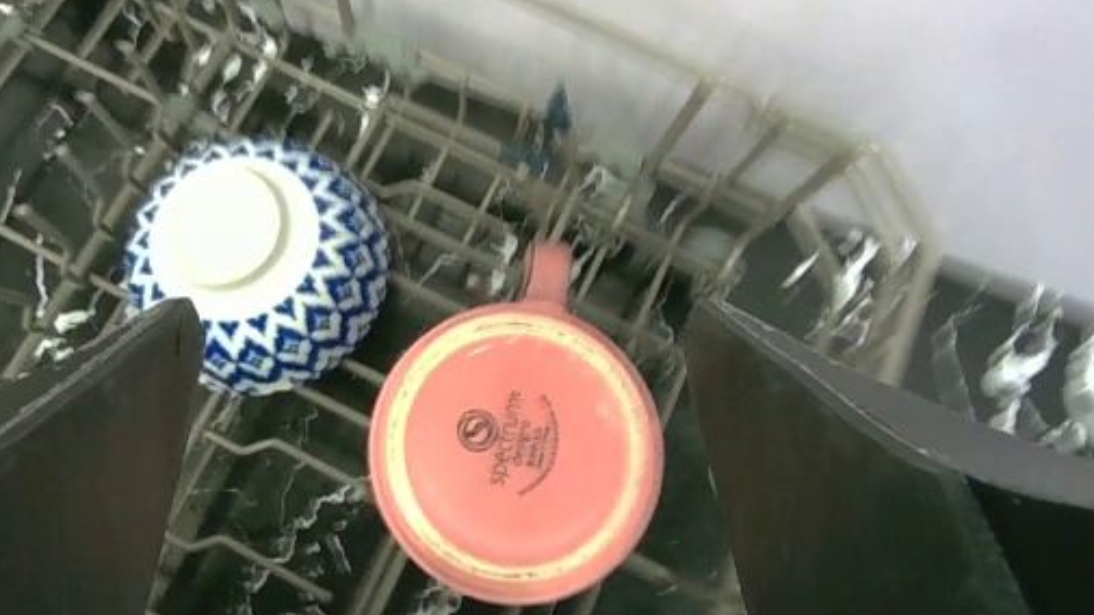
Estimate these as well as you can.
Q1. Is the pink cup narrower than a width of 0.049 meters?
A1. no

Q2. If you use the pink cup as a reference, is the blue patterned bowl at 258,230 on the left or the right in the photo?
A2. left

Q3. To head to the blue patterned bowl at 258,230, should the pink cup move down or up in the image?
A3. up

